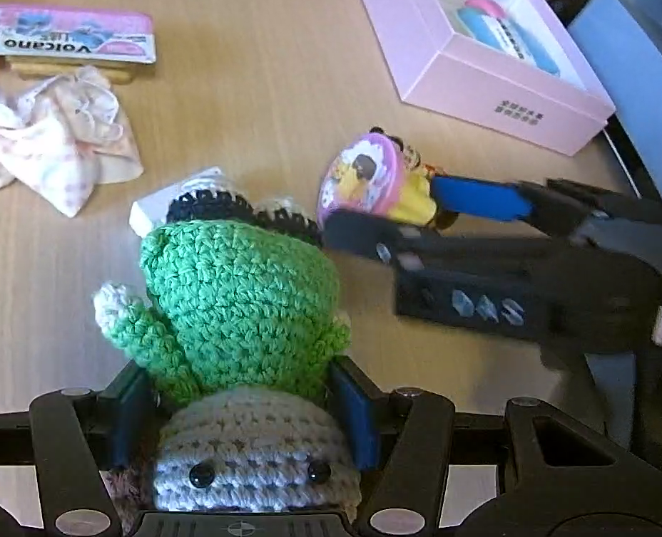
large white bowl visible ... false
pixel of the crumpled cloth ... (53, 139)
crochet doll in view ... true
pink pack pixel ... (46, 36)
